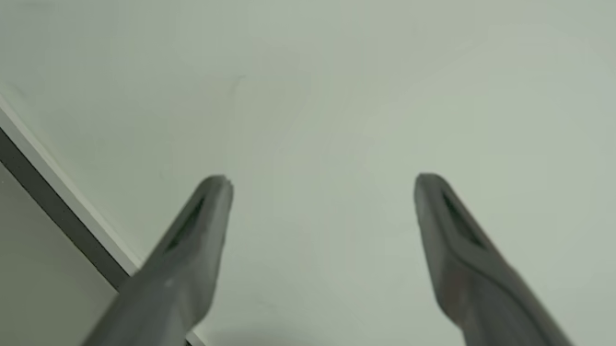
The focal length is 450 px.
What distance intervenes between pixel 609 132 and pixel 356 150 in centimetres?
36.2

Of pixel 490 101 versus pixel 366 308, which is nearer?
pixel 490 101

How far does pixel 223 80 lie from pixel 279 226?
0.248 meters

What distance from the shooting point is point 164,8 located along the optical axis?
1.833 feet

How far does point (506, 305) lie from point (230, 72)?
1.859 ft

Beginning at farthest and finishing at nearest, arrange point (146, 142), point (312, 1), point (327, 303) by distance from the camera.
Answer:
point (327, 303), point (146, 142), point (312, 1)

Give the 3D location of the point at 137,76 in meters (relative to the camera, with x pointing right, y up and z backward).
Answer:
(-0.230, 0.130, -0.602)

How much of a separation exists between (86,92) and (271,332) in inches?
20.23

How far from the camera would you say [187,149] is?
654 mm

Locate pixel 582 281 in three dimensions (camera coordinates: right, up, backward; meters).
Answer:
(0.464, -0.183, -0.754)

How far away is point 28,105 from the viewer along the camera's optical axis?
0.624 meters

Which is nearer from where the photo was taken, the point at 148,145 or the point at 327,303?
the point at 148,145

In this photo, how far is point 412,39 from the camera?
0.575 m

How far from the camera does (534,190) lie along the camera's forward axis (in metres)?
0.677

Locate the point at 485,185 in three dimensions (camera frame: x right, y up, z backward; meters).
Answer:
(0.267, -0.019, -0.674)

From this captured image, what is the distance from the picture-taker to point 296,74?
59.8cm

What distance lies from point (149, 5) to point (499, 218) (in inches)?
23.30

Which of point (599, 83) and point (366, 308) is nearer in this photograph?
point (599, 83)

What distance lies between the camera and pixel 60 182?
675 mm

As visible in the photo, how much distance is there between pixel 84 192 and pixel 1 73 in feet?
0.671

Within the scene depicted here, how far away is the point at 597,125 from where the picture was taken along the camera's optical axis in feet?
2.052

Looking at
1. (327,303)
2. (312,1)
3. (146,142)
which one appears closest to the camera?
(312,1)

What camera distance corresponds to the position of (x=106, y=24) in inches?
22.39
